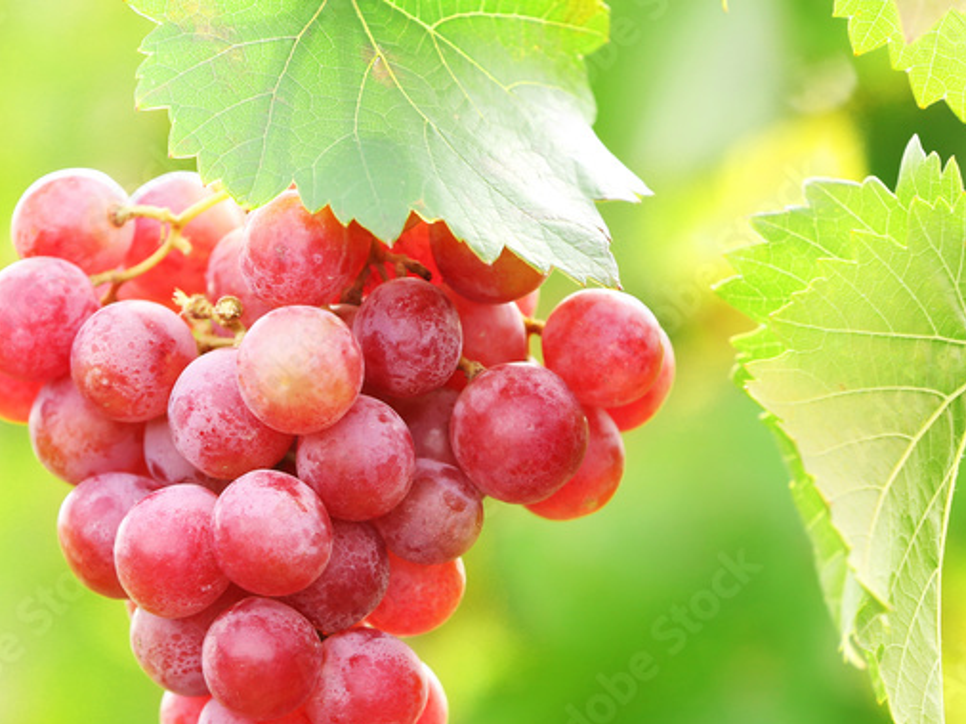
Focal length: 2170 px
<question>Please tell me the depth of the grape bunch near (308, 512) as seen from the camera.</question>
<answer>Approximately 345 millimetres.</answer>
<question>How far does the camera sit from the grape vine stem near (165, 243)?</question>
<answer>I'd estimate 384 millimetres.</answer>
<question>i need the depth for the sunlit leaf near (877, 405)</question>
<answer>About 347 millimetres from the camera.</answer>
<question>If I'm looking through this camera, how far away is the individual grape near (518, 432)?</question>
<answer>Depth: 348 millimetres.</answer>
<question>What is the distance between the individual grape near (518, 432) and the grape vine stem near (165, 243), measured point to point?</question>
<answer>I'd say 77 millimetres.</answer>
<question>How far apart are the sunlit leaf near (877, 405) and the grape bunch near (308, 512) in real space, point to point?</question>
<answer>About 93 millimetres apart.</answer>
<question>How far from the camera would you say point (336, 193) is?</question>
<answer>I'd say 337 millimetres.</answer>
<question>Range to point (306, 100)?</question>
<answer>350 millimetres from the camera.</answer>
